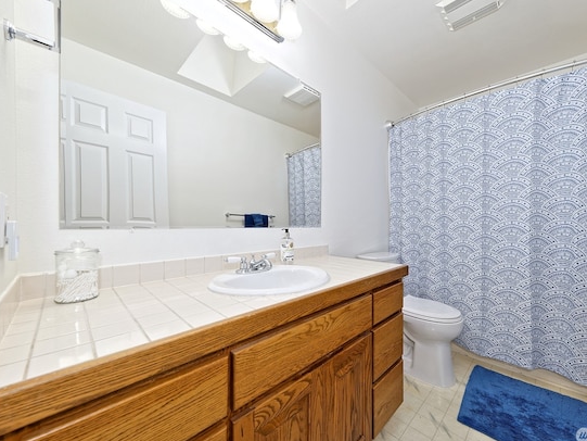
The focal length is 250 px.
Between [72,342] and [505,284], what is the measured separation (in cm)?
203

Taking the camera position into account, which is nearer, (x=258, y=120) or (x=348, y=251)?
(x=258, y=120)

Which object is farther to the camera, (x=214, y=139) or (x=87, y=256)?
(x=214, y=139)

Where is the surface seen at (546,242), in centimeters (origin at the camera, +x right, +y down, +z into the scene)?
(150, 13, 138)

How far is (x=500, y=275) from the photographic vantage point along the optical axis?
151 centimetres

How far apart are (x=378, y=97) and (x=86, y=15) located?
1930 millimetres

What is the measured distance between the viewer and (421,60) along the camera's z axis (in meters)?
1.98

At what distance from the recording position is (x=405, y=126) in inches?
80.5

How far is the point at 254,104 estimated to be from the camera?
4.33 ft

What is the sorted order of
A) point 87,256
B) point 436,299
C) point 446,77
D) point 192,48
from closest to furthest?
point 87,256 < point 192,48 < point 436,299 < point 446,77

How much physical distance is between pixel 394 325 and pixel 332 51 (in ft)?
5.77

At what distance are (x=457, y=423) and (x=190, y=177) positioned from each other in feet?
5.75

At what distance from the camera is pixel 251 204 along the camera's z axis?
131cm

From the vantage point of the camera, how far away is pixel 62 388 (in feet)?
1.24

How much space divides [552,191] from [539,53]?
1.28 meters

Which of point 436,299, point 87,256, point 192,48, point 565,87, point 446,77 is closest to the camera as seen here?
point 87,256

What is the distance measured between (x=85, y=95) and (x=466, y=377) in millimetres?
2400

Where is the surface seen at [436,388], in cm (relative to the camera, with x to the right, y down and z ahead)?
(88, 103, 146)

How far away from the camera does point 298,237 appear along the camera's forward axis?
57.8 inches

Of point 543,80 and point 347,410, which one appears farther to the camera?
point 543,80

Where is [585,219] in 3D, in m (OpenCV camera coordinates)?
(1.59, 0.00, 1.25)

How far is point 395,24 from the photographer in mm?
1649

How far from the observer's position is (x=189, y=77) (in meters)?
1.10
